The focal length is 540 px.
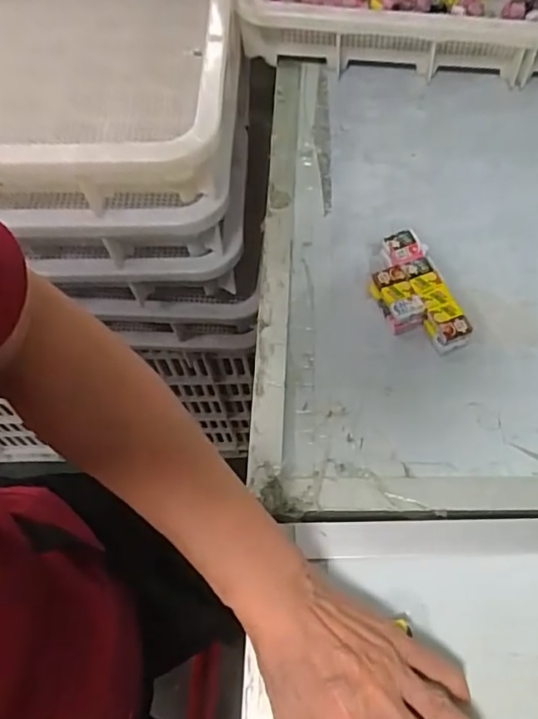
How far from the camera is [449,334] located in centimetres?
41.9

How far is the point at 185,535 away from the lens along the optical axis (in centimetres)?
30.7

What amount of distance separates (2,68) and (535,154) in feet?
1.822

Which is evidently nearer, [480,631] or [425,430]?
[480,631]

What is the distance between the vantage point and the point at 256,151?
0.924 meters

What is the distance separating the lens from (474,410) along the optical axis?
0.403 meters

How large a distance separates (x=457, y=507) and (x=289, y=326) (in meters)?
0.201

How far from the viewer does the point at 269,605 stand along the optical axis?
28.8cm

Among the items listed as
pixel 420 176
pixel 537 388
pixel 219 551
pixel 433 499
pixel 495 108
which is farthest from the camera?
pixel 495 108

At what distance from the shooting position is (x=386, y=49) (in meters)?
0.636

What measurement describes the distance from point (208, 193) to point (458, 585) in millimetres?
401

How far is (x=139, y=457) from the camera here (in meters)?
0.308

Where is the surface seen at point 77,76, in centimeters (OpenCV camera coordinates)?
(-19.2, -29.1, 65.9)

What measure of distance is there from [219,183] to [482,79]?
0.346 m

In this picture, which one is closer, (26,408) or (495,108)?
(26,408)

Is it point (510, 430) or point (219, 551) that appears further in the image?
point (510, 430)

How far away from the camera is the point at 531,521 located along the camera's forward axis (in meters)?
0.346

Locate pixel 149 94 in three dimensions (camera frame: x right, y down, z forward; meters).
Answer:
(-0.112, -0.261, 0.617)

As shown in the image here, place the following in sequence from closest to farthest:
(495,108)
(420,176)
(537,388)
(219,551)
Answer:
(219,551)
(537,388)
(420,176)
(495,108)

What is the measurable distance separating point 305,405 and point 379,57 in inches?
17.77

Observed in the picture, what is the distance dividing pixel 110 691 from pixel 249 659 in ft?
0.310

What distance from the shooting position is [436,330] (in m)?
0.429

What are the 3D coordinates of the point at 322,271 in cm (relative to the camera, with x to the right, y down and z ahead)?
(5.3, -7.4, 49.5)
